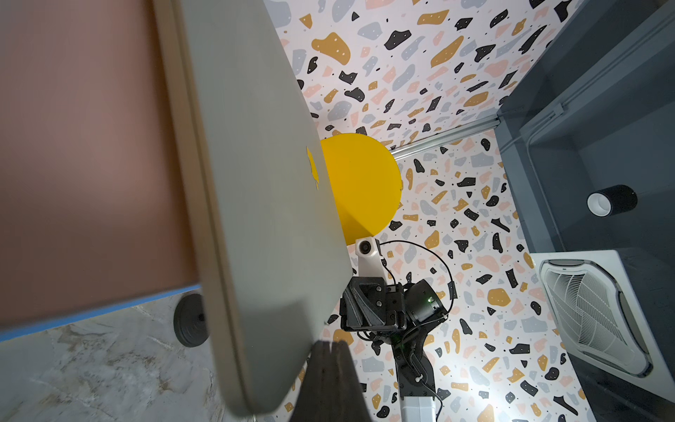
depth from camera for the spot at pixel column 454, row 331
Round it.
70 cm

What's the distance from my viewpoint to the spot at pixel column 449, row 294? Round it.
72 cm

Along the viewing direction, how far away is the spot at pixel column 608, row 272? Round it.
171 cm

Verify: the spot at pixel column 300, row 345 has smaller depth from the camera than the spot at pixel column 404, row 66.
yes

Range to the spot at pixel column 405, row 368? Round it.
38 cm

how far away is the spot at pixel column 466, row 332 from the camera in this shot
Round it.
70 cm

